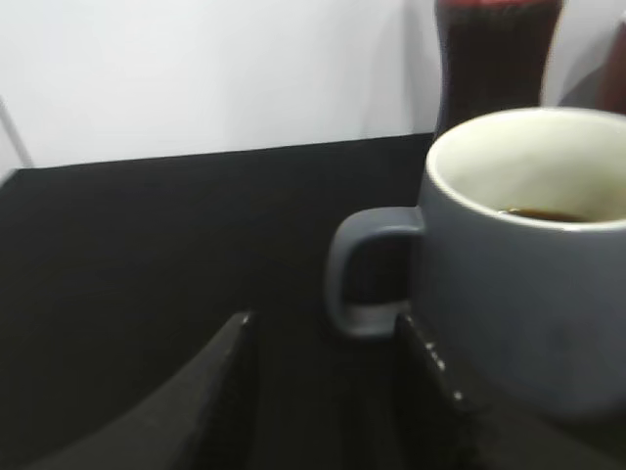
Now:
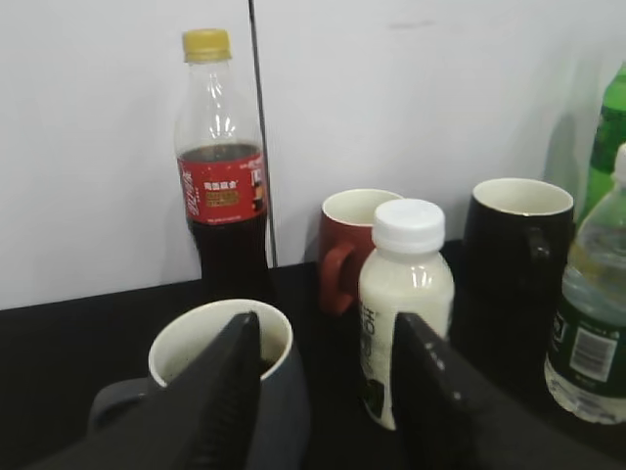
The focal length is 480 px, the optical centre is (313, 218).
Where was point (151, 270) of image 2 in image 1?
[350, 119]
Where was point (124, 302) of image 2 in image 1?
[320, 154]
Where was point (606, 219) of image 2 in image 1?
out of view
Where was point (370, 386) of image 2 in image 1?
out of view
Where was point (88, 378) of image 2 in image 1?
[292, 228]
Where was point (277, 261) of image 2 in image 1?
hidden
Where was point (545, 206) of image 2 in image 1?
out of view
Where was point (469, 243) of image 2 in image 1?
out of view
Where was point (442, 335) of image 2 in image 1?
out of view
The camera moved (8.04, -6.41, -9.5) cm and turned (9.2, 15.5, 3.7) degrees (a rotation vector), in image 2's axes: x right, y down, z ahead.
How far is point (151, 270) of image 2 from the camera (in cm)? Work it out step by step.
In image 1: (350, 119)
Lens distortion: small
Without the rotation = (350, 119) rotated by (-9.2, -15.5, -3.7) degrees = (215, 199)
Shift in y = 199 - 270 = -71 px
Pixels from centre = 199 - 218 = -19 px
Depth = (focal length * move down - pixels from centre * move ahead) / shift = (480 * (-6.41) - (-19) * (-9.5)) / (-71) = (-3076.8 - 180.5) / (-71) = -3257.3 / (-71) = 45.9 cm
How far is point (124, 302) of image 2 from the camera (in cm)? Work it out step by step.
In image 1: (320, 154)
Lens distortion: small
Without the rotation = (320, 154) rotated by (-9.2, -15.5, -3.7) degrees = (186, 235)
Shift in y = 235 - 302 = -67 px
Pixels from centre = 235 - 218 = 17 px
Depth = (focal length * move down - pixels from centre * move ahead) / shift = (480 * (-6.41) - 17 * (-9.5)) / (-67) = (-3076.8 - (-161.5)) / (-67) = -2915.3 / (-67) = 43.5 cm
